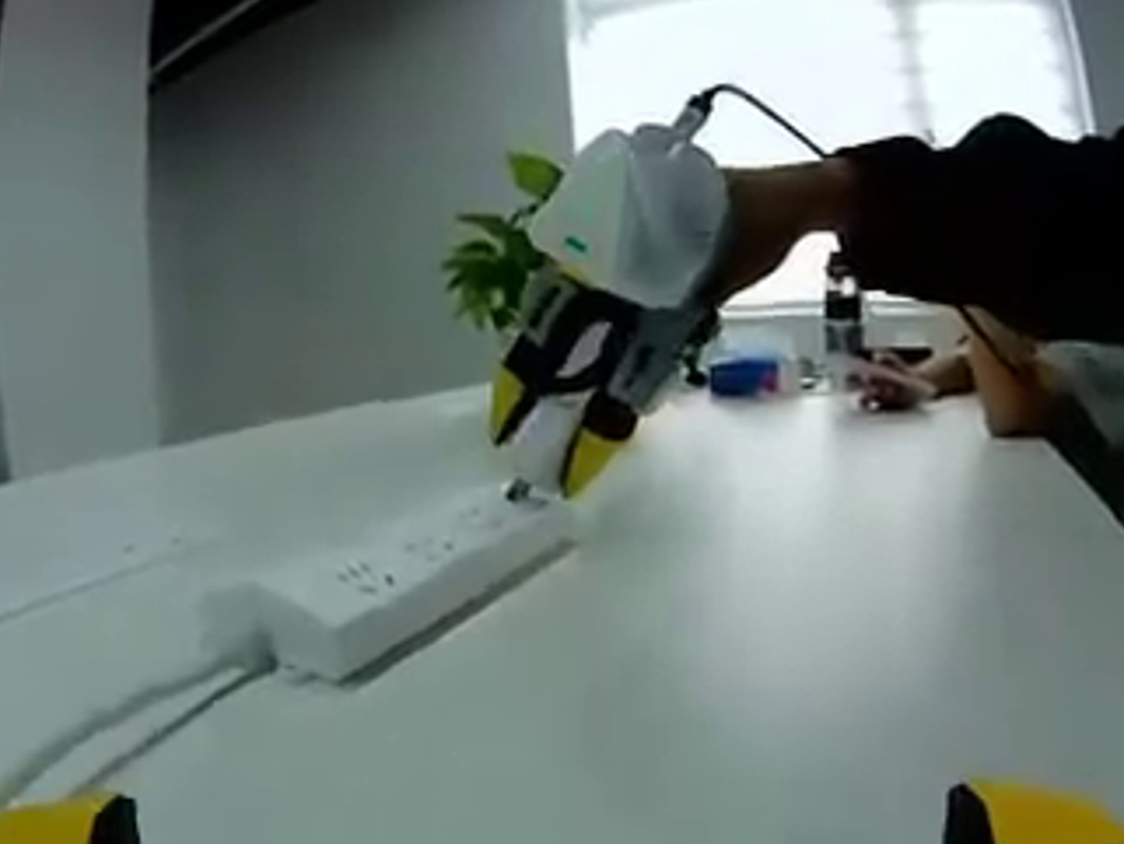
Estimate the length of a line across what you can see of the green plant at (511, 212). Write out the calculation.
Physical span ≈ 26.1 cm
Edges: (471, 319), (534, 155)
Apparent span = √((534 - 471)² + (319 - 155)²) = 176 px
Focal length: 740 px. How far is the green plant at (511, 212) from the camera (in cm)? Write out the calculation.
Distance = focal length · physical span / apparent span = 740 · 26.1 / 176 = 109.7 cm
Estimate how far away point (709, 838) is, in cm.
17.6
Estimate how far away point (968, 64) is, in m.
1.760
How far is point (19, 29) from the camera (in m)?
2.267
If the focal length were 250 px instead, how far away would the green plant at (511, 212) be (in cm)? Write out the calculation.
Distance = focal length · physical span / apparent span = 250 · 26.1 / 176 = 37.1 cm
